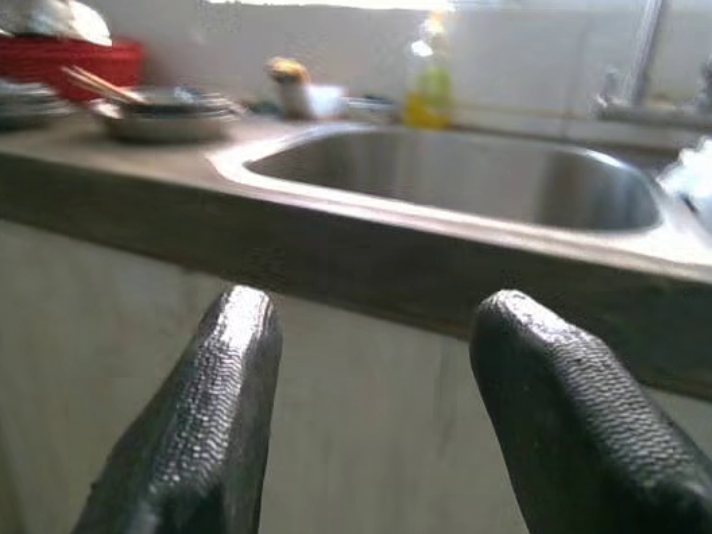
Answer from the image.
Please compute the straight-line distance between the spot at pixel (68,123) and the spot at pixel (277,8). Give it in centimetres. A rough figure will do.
The straight-line distance between the spot at pixel (68,123) and the spot at pixel (277,8) is 43 cm.
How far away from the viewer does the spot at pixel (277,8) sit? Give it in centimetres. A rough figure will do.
The depth of the spot at pixel (277,8) is 99 cm.
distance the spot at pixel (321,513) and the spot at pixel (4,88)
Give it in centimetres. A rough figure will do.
A straight line from the spot at pixel (321,513) to the spot at pixel (4,88) would be 73 cm long.
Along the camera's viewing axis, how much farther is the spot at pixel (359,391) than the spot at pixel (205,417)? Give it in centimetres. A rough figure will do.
Subtracting the depth of the spot at pixel (205,417) from that of the spot at pixel (359,391) gives 45 cm.
